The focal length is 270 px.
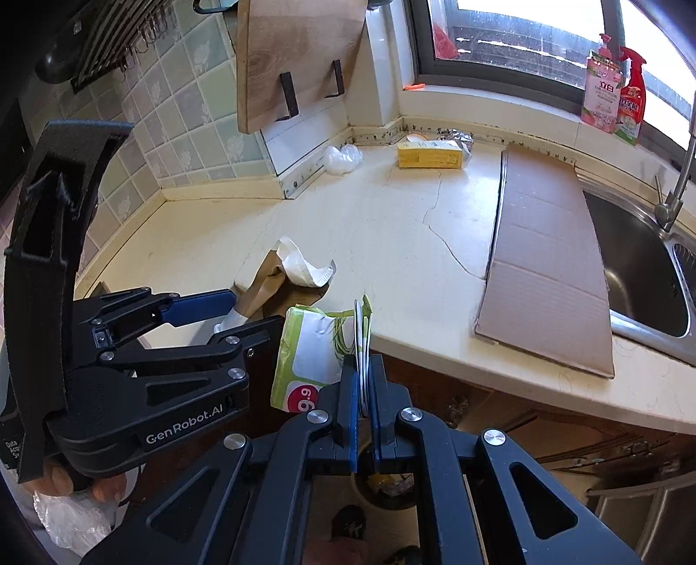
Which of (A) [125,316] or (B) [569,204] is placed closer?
(A) [125,316]

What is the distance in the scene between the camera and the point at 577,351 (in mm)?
199

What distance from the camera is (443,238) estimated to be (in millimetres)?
307

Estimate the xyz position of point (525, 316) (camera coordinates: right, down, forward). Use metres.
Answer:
(0.169, 0.021, 0.230)

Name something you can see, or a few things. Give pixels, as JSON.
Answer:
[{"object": "cup", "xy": [278, 278]}, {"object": "bin", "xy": [386, 486]}]

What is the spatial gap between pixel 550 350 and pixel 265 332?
245 mm

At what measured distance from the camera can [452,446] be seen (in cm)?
6.5

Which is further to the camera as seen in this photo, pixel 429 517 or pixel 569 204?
pixel 569 204

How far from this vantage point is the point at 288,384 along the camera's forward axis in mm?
122

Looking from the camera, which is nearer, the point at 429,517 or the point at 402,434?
the point at 429,517

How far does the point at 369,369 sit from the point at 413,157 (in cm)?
43.4

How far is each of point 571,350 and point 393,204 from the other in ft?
0.935

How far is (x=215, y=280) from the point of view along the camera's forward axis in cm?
33.8

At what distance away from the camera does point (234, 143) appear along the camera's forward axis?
1.325 ft

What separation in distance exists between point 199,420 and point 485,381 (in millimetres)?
240

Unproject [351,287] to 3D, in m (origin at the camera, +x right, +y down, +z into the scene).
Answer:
(-0.002, -0.009, 0.283)

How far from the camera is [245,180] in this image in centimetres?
45.5

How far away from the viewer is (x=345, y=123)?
54.6cm
